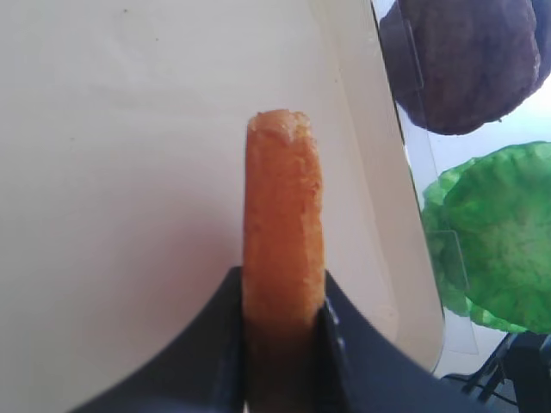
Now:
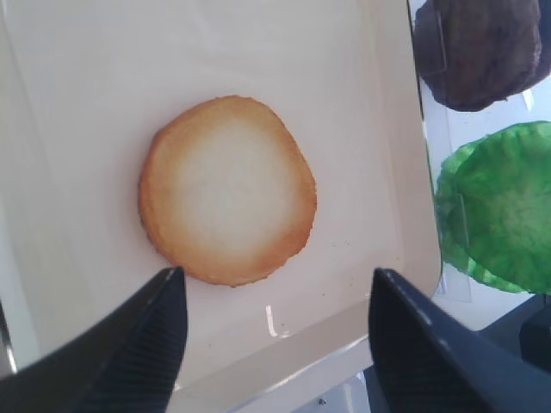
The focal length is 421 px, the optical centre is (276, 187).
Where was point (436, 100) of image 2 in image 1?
[414, 123]
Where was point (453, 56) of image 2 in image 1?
[431, 72]
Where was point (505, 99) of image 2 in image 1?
[499, 120]
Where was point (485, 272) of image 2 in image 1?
[485, 312]
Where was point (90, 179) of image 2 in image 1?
out of view
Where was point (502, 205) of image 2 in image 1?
[499, 238]
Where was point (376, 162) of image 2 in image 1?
[354, 204]
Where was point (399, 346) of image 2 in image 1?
on the gripper
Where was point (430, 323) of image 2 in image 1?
on the gripper
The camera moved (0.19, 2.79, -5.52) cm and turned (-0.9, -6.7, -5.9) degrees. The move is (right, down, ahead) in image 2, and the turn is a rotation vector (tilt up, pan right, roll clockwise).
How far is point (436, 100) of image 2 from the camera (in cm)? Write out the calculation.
Same point in image 1: (414, 123)
Lens distortion: small
Without the rotation = (414, 123) rotated by (0.9, 6.7, 5.9) degrees = (478, 131)
Shift in x = 478 - 436 = 42 px
Pixels from centre = 478 - 276 = 202 px
Depth = (focal length × move right - pixels from centre × move ahead) / shift = (421 × 0.19 - 202 × (-5.52)) / 42 = (79.99 - (-1115.04)) / 42 = 1195.03 / 42 = 28.5 cm
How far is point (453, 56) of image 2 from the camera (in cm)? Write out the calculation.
Same point in image 1: (431, 72)
Lens distortion: small
Without the rotation = (431, 72) rotated by (0.9, 6.7, 5.9) degrees = (503, 79)
Shift in x = 503 - 453 = 50 px
Pixels from centre = 503 - 276 = 227 px
Depth = (focal length × move right - pixels from centre × move ahead) / shift = (421 × 0.19 - 227 × (-5.52)) / 50 = (79.99 - (-1253.04)) / 50 = 1333.03 / 50 = 26.7 cm
